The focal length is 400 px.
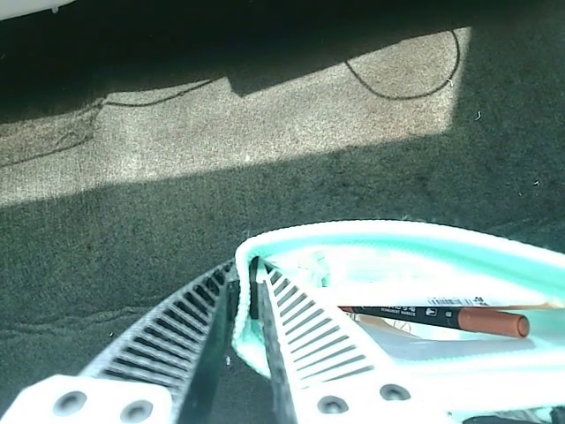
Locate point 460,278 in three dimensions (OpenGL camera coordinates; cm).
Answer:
(6.0, -2.3, -13.0)

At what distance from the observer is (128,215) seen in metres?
0.259

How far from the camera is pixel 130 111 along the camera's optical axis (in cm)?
25.7

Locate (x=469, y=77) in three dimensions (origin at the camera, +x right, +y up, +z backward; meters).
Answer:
(0.121, 0.079, -0.250)

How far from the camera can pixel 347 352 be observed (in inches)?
3.43

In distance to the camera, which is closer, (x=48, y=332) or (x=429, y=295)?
(x=429, y=295)

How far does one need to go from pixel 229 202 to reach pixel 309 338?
17.3 cm

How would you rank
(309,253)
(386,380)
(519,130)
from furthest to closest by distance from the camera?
(519,130)
(309,253)
(386,380)

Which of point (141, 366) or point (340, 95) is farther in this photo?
point (340, 95)

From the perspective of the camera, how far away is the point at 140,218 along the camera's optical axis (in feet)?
0.850

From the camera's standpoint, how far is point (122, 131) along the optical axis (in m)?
0.258

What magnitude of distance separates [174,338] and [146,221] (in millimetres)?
179

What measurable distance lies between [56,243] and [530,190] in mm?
304

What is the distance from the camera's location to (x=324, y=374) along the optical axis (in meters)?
0.082

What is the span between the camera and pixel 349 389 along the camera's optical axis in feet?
0.247

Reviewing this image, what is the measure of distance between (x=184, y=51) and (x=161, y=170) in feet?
0.252

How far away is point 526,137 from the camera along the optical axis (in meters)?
0.251

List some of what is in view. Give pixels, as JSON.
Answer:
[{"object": "red-brown cap", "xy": [494, 322]}]
